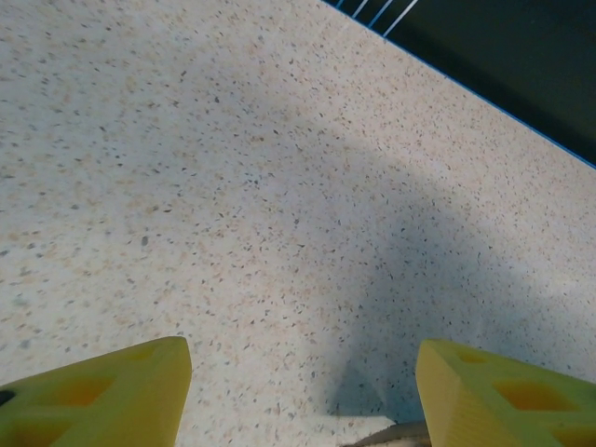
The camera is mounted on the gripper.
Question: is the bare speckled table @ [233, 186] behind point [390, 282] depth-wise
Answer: No.

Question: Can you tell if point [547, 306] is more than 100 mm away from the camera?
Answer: Yes.

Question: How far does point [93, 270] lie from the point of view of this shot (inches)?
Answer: 7 in.

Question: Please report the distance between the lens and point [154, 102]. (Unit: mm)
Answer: 220 mm.

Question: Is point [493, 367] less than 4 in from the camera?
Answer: Yes.

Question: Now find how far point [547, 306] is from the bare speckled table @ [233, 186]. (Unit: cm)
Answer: 32 cm.

